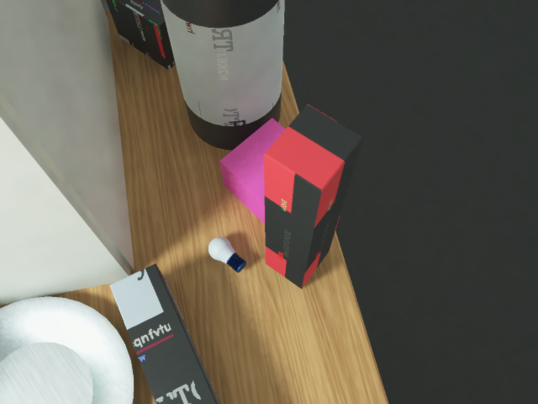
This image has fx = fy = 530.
Estimate depth: the box located at (306, 191). In centimeters, please. Digits only.
27.7

Give me the range from the camera to the bulb located at (226, 253). In centimeters, please. Digits only.
42.4

Checking: how far is pixel (508, 206) from my camera right now? In centimeters, please. Digits only.
114.9

